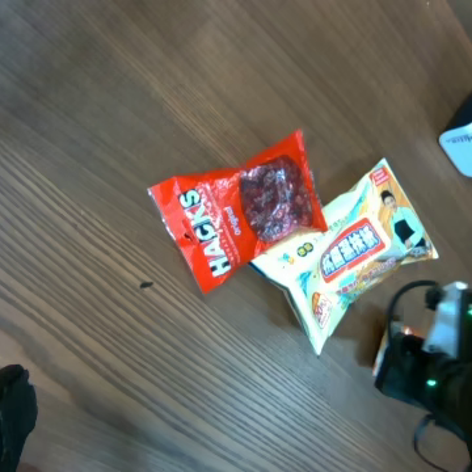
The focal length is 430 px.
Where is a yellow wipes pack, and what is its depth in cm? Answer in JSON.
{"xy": [323, 266], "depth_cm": 46.7}
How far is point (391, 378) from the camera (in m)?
0.421
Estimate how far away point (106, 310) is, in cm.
39.7
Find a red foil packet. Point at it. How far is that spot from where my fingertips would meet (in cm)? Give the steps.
Where the fingertips would meet: pixel (243, 387), depth ≈ 9.5 cm
Red foil packet: pixel (230, 209), depth ≈ 40.8 cm
Forward = object depth - fingertip depth = 40.8 - 9.5 = 31.3 cm
Right of the fingertips ≈ -1.6 cm
Down from the fingertips ≈ -6.0 cm
Distance = √(forward² + right² + down²) = √(31.3² + (-1.6)² + (-6.0)²) = 31.9 cm
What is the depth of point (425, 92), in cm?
55.1
